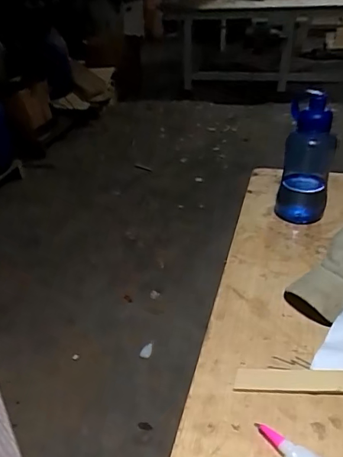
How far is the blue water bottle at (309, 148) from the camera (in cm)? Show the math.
Edge pixels: (319, 90), (296, 224)
Real span ≈ 29.6 cm
Span in the image = √((319 - 296)² + (224 - 90)²) = 136 px
Focal length ≈ 430 px
Distance from the camera = focal length · real span / span in the image = 430 · 29.6 / 136 = 93.6 cm
